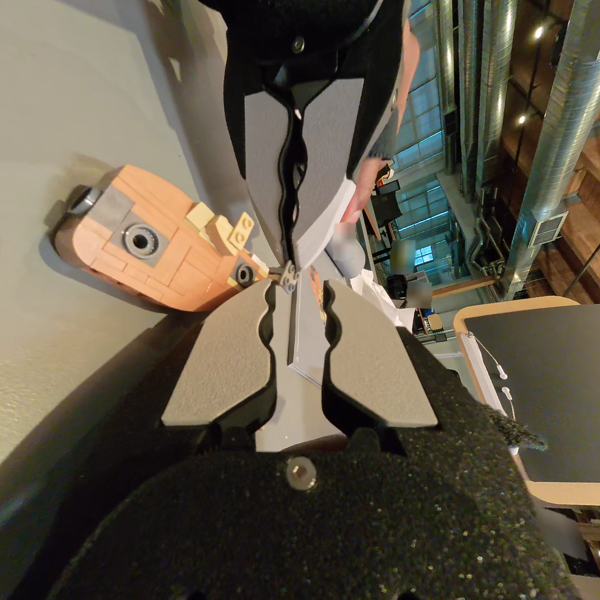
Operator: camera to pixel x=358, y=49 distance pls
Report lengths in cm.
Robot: The depth is 10.7 cm.
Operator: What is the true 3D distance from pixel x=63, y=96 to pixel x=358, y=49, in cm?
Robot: Estimated: 12.2 cm.
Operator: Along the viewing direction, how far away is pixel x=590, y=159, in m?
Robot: 2.962 m.
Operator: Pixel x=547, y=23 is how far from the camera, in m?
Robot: 3.016 m.
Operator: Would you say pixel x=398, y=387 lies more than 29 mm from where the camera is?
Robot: yes
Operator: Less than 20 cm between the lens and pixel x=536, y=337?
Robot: no
